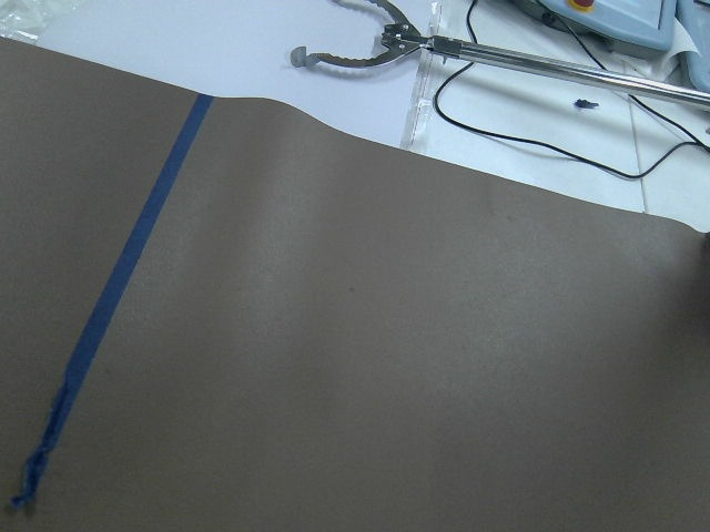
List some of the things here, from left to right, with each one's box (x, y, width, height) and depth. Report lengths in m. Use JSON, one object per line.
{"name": "blue tape strip", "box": [11, 94, 202, 415], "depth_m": 0.244}
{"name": "metal reacher grabber", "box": [291, 0, 419, 111], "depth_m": 0.555}
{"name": "blue-gray plastic device", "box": [514, 0, 163, 58], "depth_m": 0.626}
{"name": "blue-gray plastic device", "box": [678, 0, 32, 92], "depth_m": 0.645}

